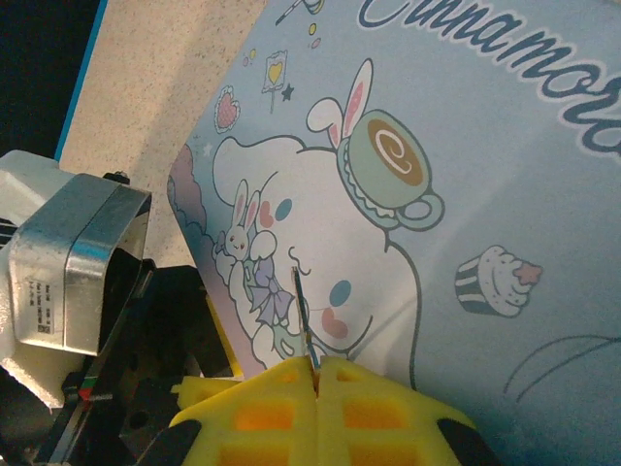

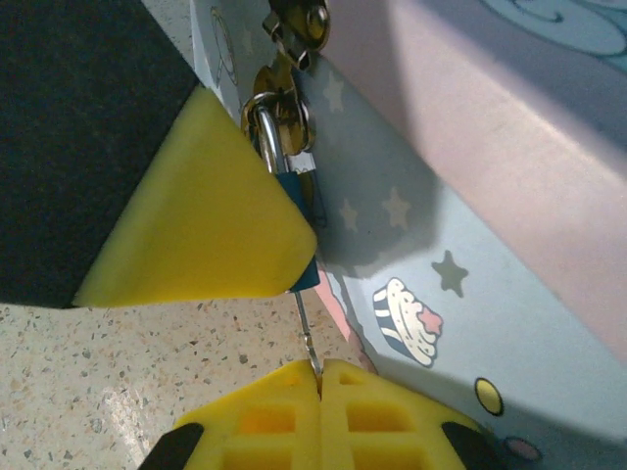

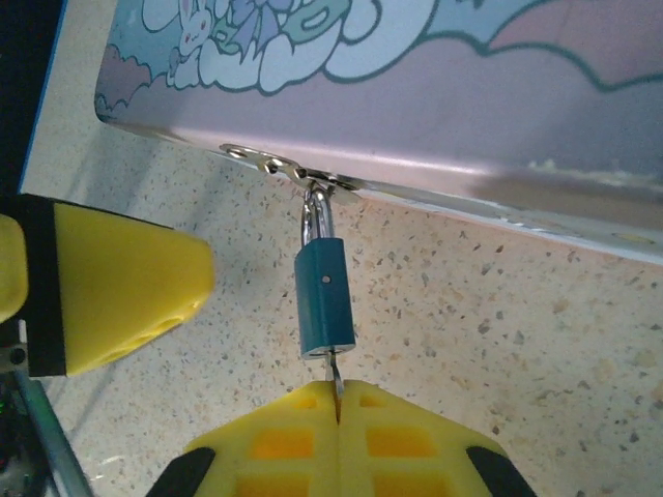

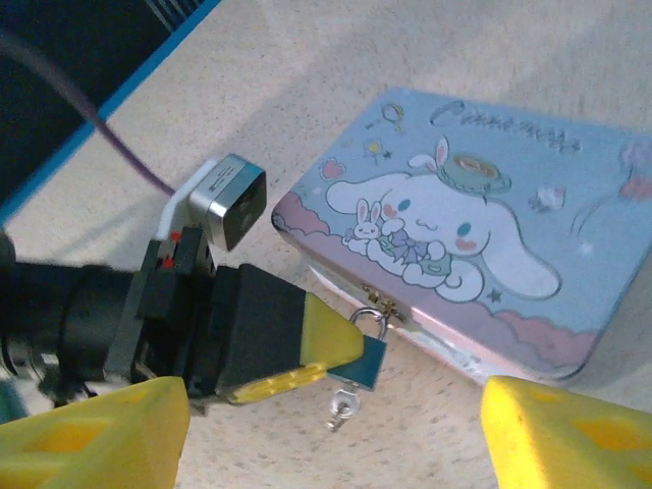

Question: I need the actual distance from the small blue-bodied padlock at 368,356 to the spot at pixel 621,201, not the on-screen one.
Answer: 13.2 centimetres

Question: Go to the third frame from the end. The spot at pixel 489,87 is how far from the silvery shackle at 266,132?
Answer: 5.3 centimetres

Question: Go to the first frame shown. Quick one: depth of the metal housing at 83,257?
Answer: 9.6 centimetres

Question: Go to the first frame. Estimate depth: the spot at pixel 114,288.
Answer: 12.3 centimetres

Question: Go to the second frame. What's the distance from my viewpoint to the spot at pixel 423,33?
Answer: 4.6 centimetres

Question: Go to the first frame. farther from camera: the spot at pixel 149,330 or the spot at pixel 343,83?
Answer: the spot at pixel 149,330

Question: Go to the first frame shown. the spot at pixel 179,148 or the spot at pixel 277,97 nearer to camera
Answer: the spot at pixel 277,97

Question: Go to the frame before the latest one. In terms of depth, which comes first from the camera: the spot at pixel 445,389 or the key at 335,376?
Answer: the key at 335,376

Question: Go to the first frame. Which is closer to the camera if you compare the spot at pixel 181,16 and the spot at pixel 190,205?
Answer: the spot at pixel 190,205

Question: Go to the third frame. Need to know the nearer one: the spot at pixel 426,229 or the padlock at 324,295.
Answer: the padlock at 324,295

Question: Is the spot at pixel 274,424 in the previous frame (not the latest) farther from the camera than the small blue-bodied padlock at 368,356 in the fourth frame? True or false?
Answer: false

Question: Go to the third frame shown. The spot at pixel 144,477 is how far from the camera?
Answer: 22.3 centimetres

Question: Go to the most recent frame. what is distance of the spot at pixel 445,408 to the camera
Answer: 22.5 centimetres

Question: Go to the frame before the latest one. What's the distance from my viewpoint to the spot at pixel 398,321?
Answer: 13.3 centimetres

